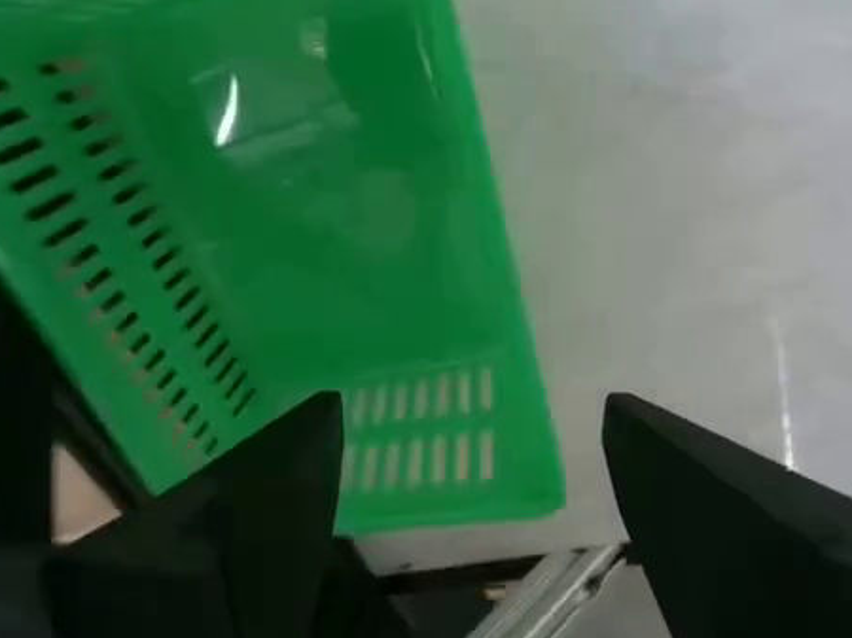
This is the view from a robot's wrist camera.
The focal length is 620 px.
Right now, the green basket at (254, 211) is five inches from the gripper tips.
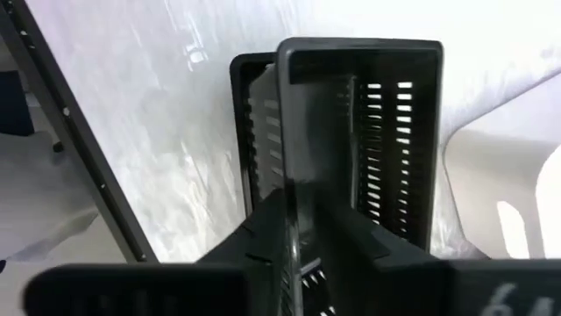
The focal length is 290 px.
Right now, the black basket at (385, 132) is four inches from the gripper tips.
